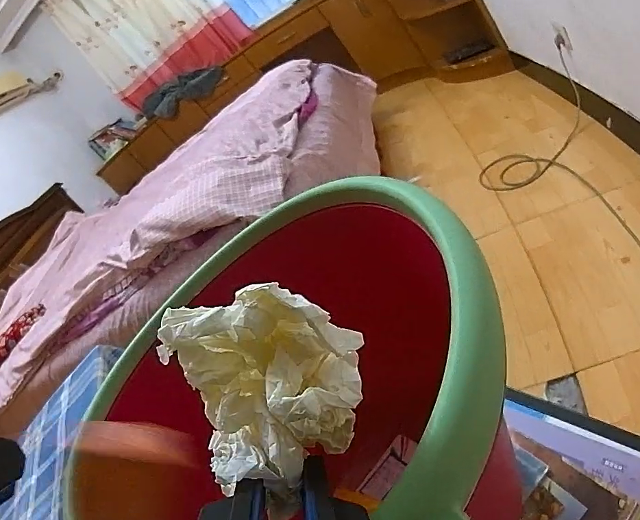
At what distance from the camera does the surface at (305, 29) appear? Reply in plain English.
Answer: Looking through the camera, the surface at (305, 29) is about 8.6 feet away.
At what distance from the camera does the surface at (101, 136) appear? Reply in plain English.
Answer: Looking through the camera, the surface at (101, 136) is about 11.1 feet away.
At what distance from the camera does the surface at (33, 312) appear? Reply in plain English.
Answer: Looking through the camera, the surface at (33, 312) is about 4.7 feet away.
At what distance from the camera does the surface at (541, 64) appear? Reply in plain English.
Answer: Looking through the camera, the surface at (541, 64) is about 5.0 feet away.
